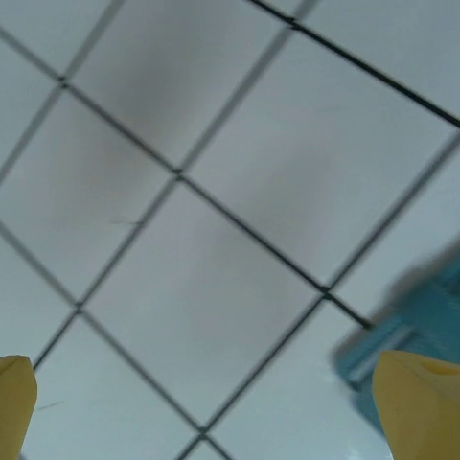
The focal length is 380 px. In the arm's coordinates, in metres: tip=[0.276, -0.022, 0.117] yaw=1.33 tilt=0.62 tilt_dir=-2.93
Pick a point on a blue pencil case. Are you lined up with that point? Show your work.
Blue pencil case: at (447, 320)
Going straight down, the gripper lands at: (265, 317)
Error right in the image ≈ 0.079 m
Error up in the image ≈ 0.001 m
Image right, in the arm's axes = (cos(yaw), sin(yaw)) = (cos(1.33), sin(1.33)) = (0.238, 0.971)
Image up, in the arm's axes = (-sin(yaw), cos(yaw)) = (-0.971, 0.238)
Move = error right × image right + error up × image up = 0.079 × (0.238, 0.971) + 0.001 × (-0.971, 0.238) = (0.018, 0.077) m
Goal = tip + move = (0.276, -0.022) + (0.018, 0.077) = (0.294, 0.055) m
Distance to move = √(0.018² + 0.077²) = 0.079 m
Lined up (within 0.02 m)? 0.079 ≥ 0.02, so no
